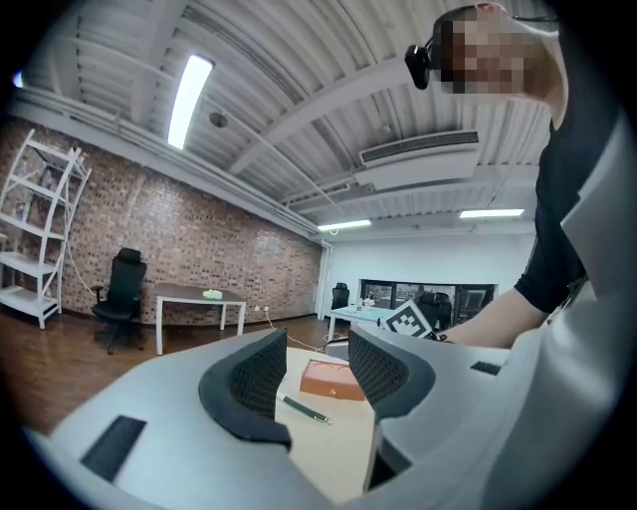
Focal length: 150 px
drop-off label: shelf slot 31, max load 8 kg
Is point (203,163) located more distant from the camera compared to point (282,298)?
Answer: no
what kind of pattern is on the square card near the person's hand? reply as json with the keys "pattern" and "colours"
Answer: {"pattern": "blocky, like a square marker code", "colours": ["black", "white"]}
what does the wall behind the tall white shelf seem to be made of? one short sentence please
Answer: it seems to be made of bricks.
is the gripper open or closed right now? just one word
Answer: open
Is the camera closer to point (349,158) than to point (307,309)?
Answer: yes
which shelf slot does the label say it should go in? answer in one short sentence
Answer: it should go in shelf slot 31.
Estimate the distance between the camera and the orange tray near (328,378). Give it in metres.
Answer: 0.47 m
